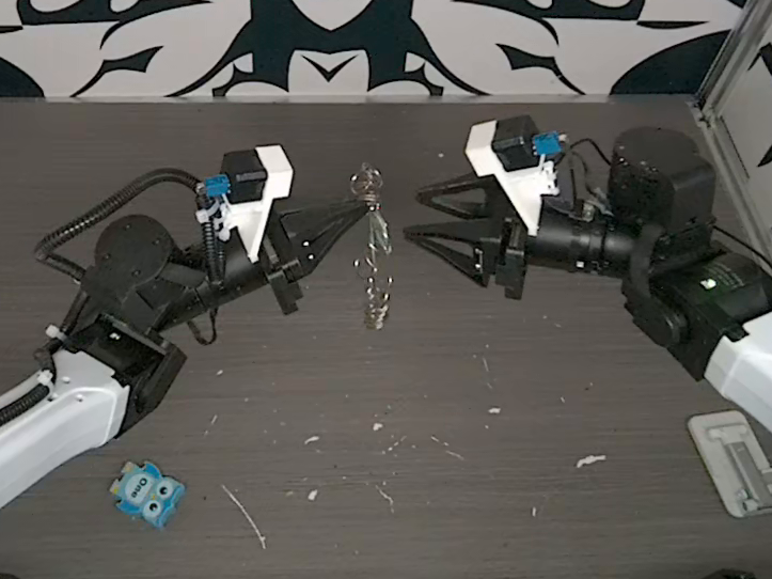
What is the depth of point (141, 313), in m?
0.601
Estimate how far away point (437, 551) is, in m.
0.829
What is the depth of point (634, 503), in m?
0.856
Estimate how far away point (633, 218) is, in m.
0.587
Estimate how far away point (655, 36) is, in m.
1.187
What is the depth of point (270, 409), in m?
0.927
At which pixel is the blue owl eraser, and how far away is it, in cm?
(144, 490), 85.0 cm
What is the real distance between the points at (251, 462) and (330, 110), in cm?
55.8
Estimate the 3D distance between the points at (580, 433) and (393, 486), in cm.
22.2
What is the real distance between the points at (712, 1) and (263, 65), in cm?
64.4
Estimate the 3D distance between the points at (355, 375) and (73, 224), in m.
0.531
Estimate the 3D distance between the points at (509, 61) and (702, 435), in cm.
58.1
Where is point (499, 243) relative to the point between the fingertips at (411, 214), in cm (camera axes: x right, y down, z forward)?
5.7, 1.9, -7.3
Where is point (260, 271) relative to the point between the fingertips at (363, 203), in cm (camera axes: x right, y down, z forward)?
-8.6, 5.4, -3.1
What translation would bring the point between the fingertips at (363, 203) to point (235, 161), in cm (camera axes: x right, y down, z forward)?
-10.2, -3.3, -8.4
